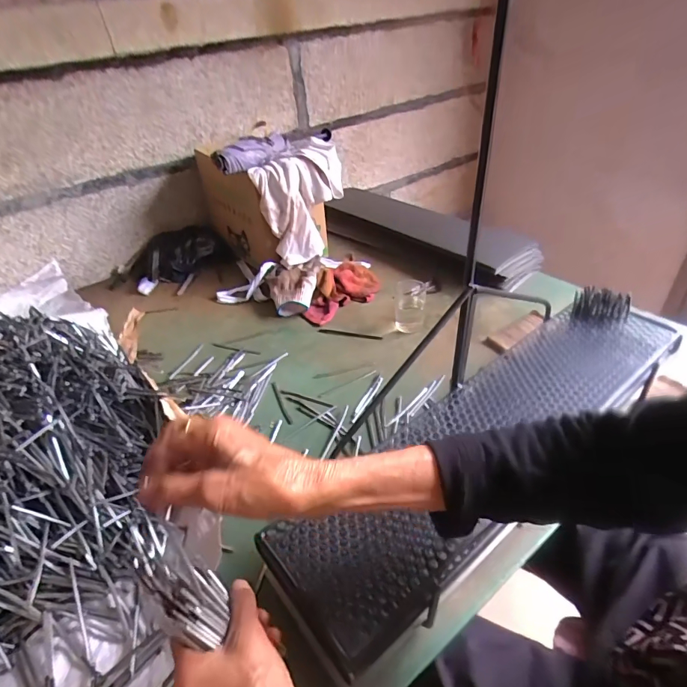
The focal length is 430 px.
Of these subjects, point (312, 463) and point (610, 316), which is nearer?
point (312, 463)

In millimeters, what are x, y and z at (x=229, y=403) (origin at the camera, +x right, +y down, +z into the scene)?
(-184, 97, 696)

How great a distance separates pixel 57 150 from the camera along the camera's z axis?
965 millimetres

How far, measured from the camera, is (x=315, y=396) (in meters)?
0.705

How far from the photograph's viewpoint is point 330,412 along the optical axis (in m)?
0.664

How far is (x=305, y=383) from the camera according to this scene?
0.729m

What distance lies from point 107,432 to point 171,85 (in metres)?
0.885

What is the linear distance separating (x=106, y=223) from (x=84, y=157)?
0.497 feet

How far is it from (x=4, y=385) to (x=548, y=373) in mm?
672

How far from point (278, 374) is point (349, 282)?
288 millimetres

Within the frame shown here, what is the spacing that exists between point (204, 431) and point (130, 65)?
0.986 m

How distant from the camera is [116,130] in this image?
40.33 inches

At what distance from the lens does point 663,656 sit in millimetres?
339

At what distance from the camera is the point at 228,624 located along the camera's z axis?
34.1 centimetres

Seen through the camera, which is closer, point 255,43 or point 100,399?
point 100,399

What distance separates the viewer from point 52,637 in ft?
1.435

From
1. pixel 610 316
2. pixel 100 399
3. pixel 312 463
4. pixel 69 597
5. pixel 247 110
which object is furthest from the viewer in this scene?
pixel 247 110

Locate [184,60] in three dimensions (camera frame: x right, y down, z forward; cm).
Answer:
(-37.5, -66.5, 101.5)

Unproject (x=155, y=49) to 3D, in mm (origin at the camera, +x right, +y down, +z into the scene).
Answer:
(-411, -643, 942)

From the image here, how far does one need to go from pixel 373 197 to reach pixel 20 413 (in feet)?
3.084

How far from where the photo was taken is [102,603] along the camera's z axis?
464 millimetres

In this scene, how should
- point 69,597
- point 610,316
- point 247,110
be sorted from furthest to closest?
point 247,110, point 610,316, point 69,597

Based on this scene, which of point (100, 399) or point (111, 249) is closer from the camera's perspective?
point (100, 399)
